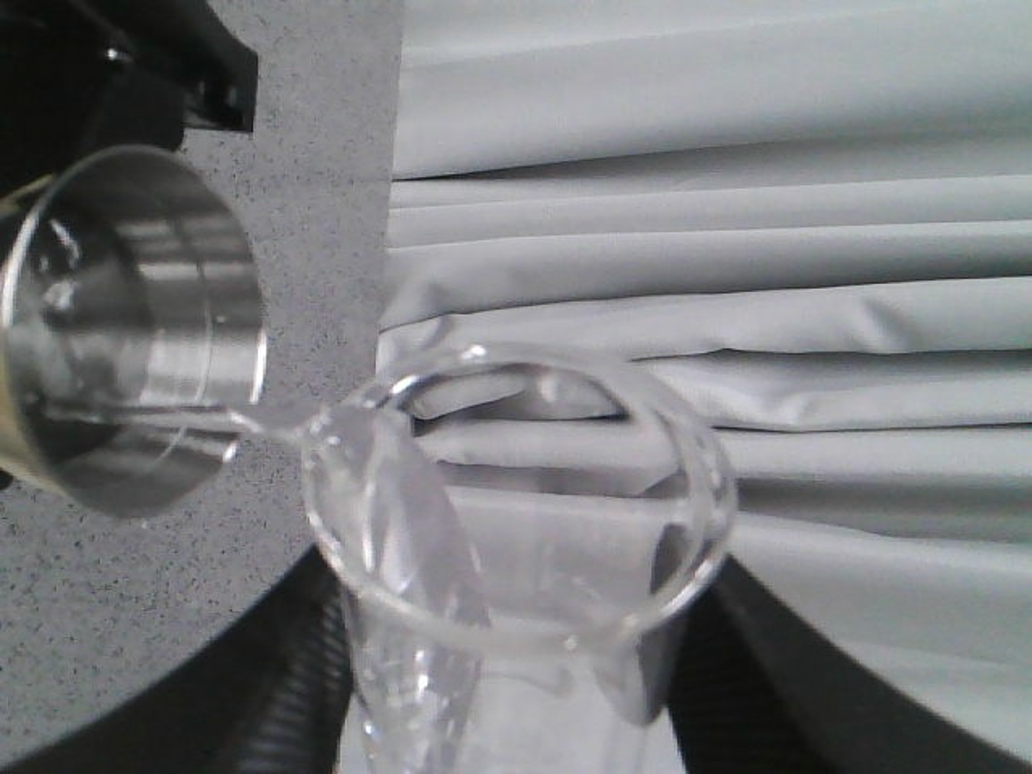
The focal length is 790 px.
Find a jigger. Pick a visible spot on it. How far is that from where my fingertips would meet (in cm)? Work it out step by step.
Where the fingertips would meet: pixel (526, 584), depth ≈ 11.7 cm
Jigger: pixel (131, 297), depth ≈ 11.6 cm
Ahead = object depth - fingertip depth = 11.6 - 11.7 = -0.1 cm
Right of the fingertips ≈ -5.8 cm
Down from the fingertips ≈ -4.2 cm
Straight-line distance = √(ahead² + right² + down²) = √((-0.1)² + (-5.8)² + (-4.2)²) = 7.2 cm
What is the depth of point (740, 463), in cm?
50.5
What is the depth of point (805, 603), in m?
0.507
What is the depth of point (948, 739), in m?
0.065
